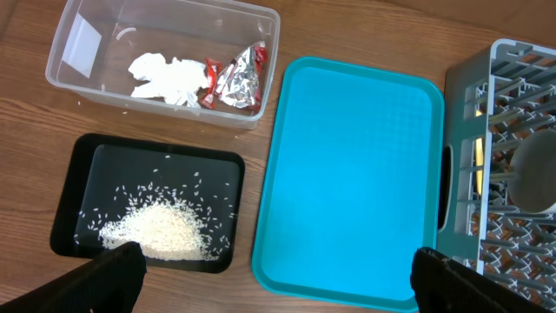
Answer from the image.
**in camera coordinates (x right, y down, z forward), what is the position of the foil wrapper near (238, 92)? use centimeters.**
-7.0, -11.3, 49.1

